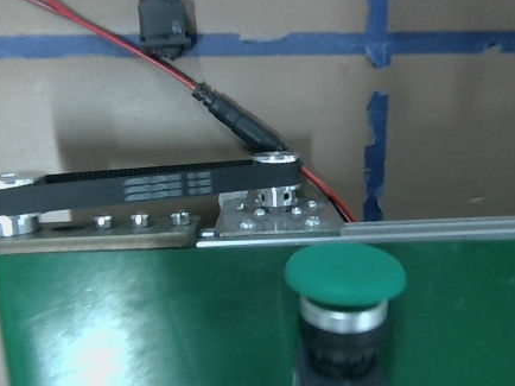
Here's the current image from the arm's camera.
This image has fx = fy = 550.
The estimate for the length of the green button is 4.3 centimetres.
The depth of the green button is 19.1 centimetres.
